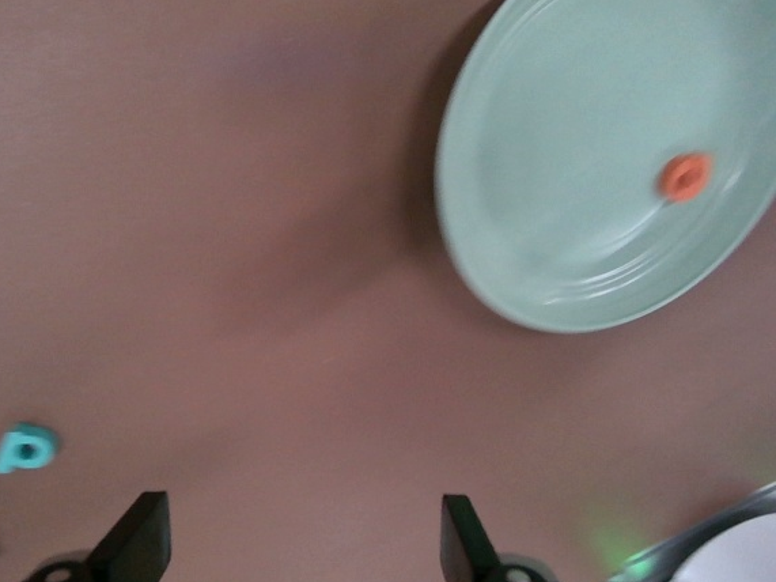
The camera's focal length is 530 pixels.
Question: Operator check: the green plate @ (586, 170) left or right of TCP?
[1] right
[2] left
Answer: 1

Question: What depth would a depth sensor at the camera report for the green plate @ (586, 170)?
[1] 4 cm
[2] 8 cm
[3] 15 cm
[4] 28 cm
Answer: 4

